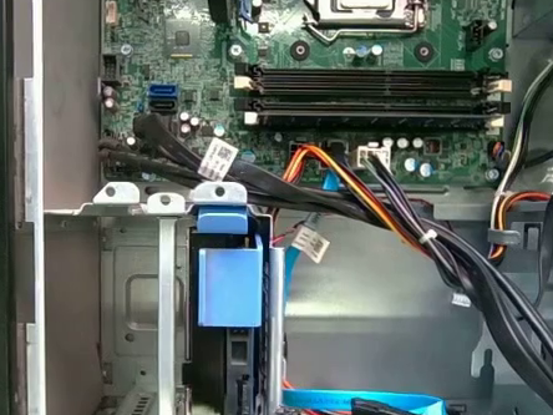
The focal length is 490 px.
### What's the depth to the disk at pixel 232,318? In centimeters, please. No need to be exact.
About 16 cm from the camera.

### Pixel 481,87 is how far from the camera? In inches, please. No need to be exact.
Roughly 12 in.

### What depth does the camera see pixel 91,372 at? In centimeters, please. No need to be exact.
Pixel 91,372 sits about 27 cm away.

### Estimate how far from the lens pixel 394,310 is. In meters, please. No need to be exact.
0.33 m or so.

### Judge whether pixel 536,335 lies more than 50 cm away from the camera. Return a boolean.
False

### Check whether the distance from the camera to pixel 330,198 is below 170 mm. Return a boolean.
False

